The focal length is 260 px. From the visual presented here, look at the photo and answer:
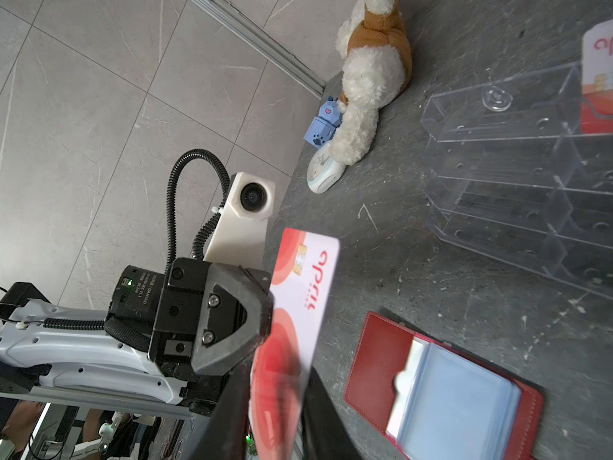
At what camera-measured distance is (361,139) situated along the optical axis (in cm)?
45.2

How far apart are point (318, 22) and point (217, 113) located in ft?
1.10

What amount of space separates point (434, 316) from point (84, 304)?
0.78 meters

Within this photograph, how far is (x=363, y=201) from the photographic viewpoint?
0.44 metres

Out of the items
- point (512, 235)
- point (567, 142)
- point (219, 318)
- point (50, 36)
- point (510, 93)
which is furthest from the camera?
point (50, 36)

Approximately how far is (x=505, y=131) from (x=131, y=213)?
0.74 meters

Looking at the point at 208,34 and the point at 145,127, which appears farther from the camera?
the point at 208,34

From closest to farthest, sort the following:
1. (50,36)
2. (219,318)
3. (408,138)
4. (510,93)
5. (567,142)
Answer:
(219,318)
(567,142)
(510,93)
(408,138)
(50,36)

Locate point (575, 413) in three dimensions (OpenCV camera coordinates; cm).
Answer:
(17.2, 11.1, 19.1)

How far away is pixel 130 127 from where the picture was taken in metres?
0.62

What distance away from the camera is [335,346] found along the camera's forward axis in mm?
379

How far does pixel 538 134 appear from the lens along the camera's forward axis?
0.20 m

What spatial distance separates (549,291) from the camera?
223mm

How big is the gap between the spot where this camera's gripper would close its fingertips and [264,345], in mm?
22

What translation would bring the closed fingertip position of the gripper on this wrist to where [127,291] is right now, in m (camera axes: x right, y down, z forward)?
(-0.147, 0.000, 0.118)

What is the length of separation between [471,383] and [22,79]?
0.94 meters

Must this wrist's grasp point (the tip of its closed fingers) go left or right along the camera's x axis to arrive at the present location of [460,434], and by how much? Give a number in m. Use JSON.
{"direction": "right", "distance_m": 0.134}

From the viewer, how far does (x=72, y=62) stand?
21.76 inches

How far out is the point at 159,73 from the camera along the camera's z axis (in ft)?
2.10

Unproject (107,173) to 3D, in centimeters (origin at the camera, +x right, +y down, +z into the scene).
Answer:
(-51.0, -13.5, 60.1)

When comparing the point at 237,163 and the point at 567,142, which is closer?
the point at 567,142

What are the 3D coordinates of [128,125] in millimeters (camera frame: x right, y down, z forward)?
(-461, -253, 615)

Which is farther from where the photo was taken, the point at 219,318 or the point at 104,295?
the point at 104,295

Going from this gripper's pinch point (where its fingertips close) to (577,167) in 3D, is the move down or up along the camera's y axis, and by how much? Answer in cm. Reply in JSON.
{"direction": "up", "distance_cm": 8.8}

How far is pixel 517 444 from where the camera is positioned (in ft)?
0.65

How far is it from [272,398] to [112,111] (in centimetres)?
77.3

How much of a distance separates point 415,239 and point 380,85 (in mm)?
194
